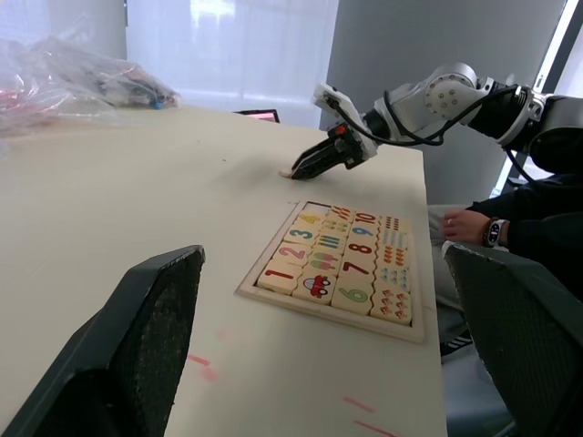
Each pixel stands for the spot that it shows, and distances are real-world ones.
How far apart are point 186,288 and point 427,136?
0.454 meters

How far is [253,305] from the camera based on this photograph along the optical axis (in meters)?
0.253

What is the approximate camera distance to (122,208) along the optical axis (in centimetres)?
36.1

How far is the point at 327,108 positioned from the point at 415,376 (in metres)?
0.341

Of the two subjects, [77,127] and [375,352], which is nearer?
[375,352]

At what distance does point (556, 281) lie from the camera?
70 millimetres

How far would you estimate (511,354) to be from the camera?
7.3 cm

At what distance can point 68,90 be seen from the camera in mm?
586

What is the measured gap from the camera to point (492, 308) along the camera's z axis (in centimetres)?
7.9

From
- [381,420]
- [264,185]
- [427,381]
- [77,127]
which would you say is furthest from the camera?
[77,127]

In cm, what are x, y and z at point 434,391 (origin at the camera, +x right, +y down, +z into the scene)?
(8.1, 10.1, 20.4)

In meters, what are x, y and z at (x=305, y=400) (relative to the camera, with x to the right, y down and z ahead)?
(0.007, 0.098, 0.189)

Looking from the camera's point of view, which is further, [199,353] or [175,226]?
[175,226]

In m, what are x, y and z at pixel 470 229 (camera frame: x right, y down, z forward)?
(0.457, 0.038, 0.925)

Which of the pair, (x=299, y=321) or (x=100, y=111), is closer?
(x=299, y=321)

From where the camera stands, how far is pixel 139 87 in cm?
79.4

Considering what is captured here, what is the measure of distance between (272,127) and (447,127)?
16.53 inches

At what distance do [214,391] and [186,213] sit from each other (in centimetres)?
21.6

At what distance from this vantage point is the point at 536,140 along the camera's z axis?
0.412 metres

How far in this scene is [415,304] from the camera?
273 millimetres

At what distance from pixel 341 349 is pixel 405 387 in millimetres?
43

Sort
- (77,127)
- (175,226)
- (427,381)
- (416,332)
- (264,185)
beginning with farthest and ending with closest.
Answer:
(77,127)
(264,185)
(175,226)
(416,332)
(427,381)

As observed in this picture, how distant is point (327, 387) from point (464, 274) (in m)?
0.135
